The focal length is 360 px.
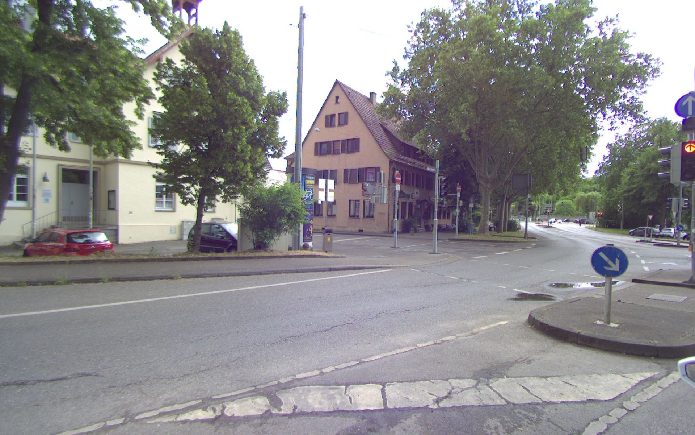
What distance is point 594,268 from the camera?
4.95 meters

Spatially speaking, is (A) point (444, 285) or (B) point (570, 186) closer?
(A) point (444, 285)

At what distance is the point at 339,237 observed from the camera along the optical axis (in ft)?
80.8

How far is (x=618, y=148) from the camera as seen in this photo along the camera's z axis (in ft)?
237

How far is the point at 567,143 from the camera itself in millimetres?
28946

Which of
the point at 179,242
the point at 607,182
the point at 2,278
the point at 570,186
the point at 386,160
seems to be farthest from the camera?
the point at 607,182

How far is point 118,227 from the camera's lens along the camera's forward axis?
66.7 ft

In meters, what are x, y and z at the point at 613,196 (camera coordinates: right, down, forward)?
(53.08, -4.58, 71.90)

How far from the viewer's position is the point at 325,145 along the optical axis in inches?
1416

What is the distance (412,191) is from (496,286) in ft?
95.1

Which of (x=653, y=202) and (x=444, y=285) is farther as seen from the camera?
(x=653, y=202)

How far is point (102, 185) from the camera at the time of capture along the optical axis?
21.8 m

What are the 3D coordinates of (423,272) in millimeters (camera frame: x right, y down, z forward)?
(2027, 1398, 9834)

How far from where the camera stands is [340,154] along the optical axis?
35.1 metres

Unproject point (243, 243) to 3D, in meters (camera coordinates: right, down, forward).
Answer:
(-4.05, 0.84, 13.56)

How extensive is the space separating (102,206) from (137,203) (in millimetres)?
2691

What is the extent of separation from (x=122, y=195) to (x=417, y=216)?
27720 millimetres

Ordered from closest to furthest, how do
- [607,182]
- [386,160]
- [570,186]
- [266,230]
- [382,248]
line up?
1. [266,230]
2. [382,248]
3. [386,160]
4. [570,186]
5. [607,182]

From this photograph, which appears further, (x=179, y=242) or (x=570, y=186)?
(x=570, y=186)

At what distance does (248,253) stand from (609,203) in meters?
89.9

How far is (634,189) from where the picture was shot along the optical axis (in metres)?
59.6

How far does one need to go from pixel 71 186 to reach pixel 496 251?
24.3 m

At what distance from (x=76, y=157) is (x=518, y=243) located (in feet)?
89.4
